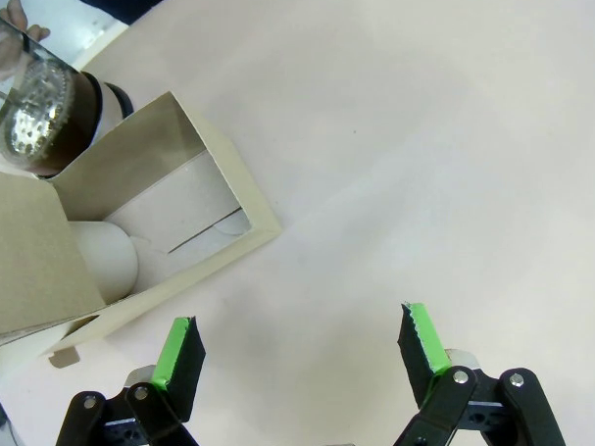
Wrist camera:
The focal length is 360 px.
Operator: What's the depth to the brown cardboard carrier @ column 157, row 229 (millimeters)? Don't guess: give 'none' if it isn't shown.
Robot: Around 255 millimeters.
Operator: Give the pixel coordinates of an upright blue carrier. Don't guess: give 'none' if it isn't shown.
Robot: none
